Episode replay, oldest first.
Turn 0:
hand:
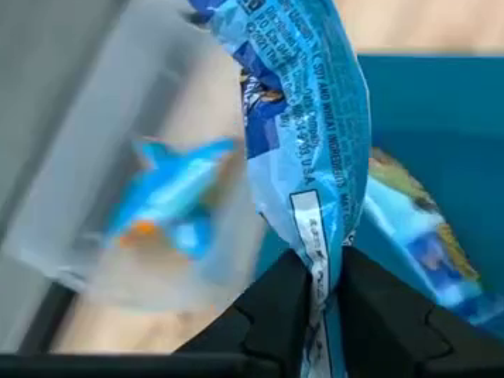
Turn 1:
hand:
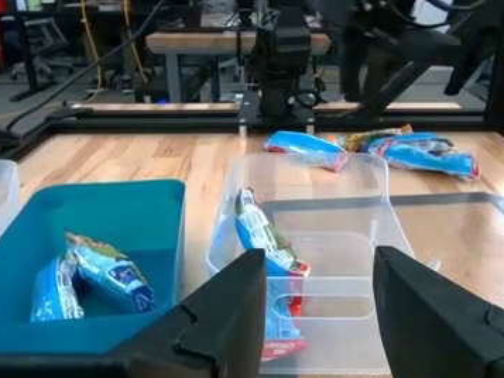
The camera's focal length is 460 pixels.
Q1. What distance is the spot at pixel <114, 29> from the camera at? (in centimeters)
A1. 352.7

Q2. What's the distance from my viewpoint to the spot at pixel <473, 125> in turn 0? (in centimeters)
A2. 26.3

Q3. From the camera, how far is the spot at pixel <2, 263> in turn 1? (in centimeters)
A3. 32.2

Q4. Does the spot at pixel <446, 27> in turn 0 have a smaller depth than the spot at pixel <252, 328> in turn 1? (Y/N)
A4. N

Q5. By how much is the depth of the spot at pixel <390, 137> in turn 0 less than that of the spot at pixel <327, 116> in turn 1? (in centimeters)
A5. 46.1

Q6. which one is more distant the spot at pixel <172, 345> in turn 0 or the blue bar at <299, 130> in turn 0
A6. spot at pixel <172, 345> in turn 0

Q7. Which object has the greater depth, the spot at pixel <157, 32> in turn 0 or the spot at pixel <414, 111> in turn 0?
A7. spot at pixel <157, 32> in turn 0

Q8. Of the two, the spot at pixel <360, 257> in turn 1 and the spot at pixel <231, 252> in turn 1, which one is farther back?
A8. spot at pixel <360, 257> in turn 1

